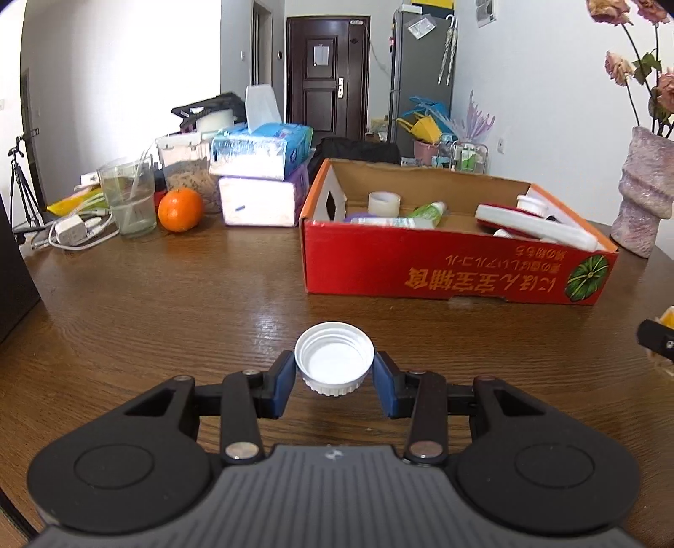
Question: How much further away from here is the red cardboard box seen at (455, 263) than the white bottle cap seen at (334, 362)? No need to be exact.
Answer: 10 cm.

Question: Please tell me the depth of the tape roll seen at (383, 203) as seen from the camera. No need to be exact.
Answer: 41 cm.

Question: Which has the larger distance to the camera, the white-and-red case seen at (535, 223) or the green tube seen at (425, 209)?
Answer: The green tube.

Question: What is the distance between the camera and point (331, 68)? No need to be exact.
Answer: 374 cm.

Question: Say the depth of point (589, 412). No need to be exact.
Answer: 16 cm.

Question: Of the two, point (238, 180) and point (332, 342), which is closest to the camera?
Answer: Point (332, 342).

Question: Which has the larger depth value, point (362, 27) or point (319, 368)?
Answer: Point (362, 27).

